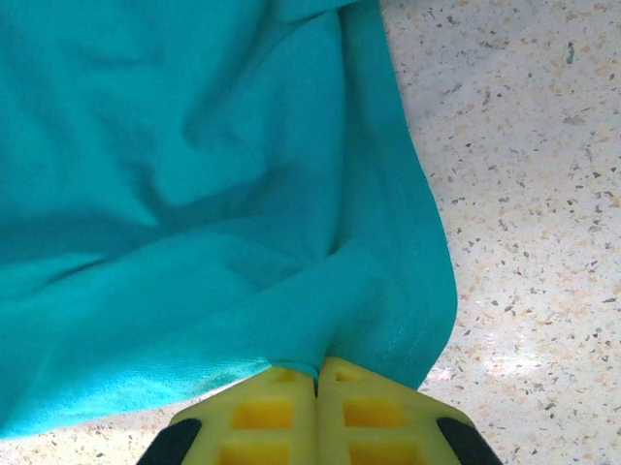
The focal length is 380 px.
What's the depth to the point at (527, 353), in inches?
6.3
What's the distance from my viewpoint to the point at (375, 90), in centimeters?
15.6
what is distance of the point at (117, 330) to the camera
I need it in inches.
6.1
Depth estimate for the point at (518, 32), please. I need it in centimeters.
14.8
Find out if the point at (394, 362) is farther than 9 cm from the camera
Yes.
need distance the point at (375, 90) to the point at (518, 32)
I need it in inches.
2.3
